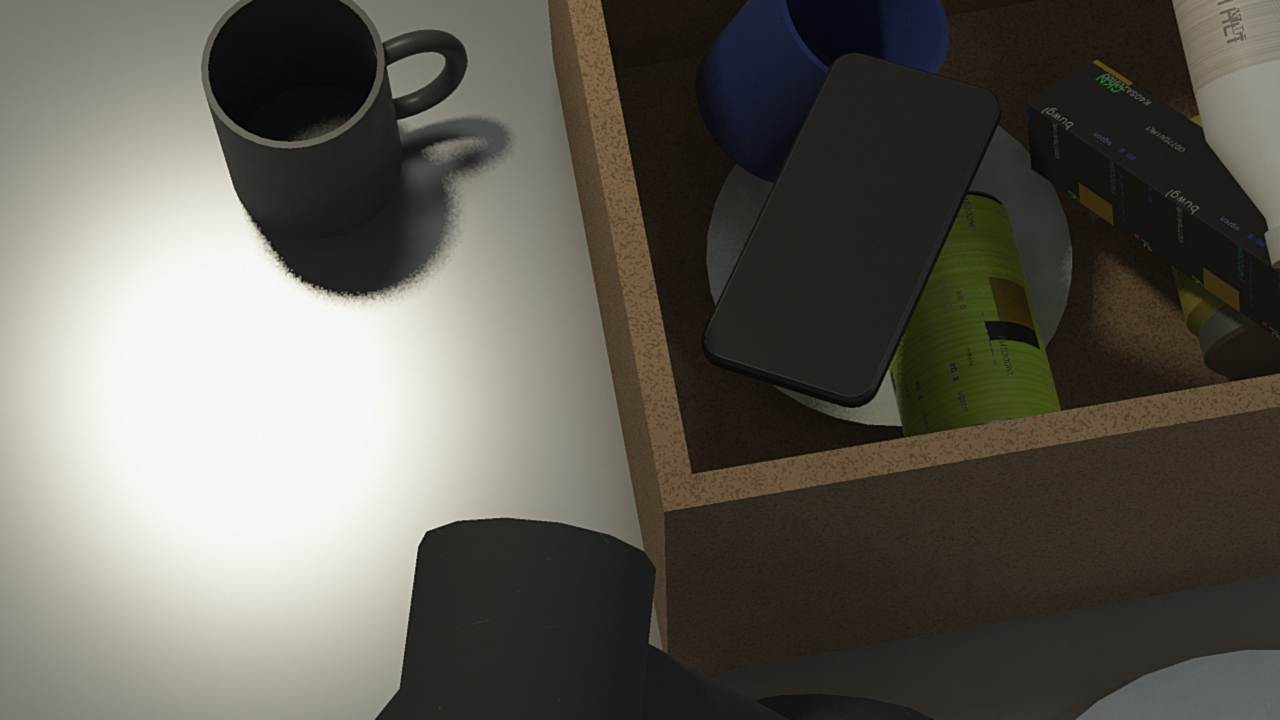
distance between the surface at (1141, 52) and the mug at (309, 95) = 1.2 feet
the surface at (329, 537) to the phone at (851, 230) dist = 0.9 feet
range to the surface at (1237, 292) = 4.6 feet
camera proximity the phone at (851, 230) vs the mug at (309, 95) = The phone
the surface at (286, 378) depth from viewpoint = 4.9 feet
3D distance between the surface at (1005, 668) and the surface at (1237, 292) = 0.6 feet
